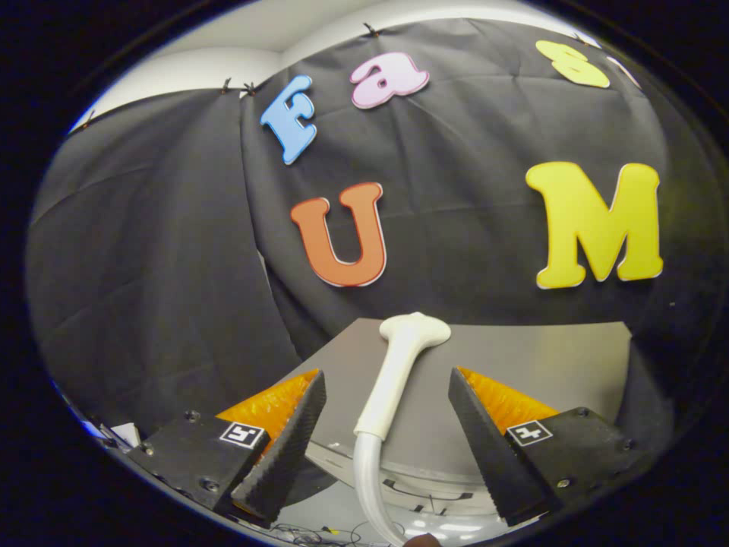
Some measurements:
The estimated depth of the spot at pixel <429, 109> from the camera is 15.5 in.
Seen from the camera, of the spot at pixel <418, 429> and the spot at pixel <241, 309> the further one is the spot at pixel <241, 309>.
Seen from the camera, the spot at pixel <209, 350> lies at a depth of 22.5 in.
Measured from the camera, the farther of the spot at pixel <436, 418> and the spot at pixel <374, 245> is the spot at pixel <374, 245>.
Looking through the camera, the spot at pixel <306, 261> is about 27.4 in away.
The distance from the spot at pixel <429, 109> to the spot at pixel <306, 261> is 22.0 in.
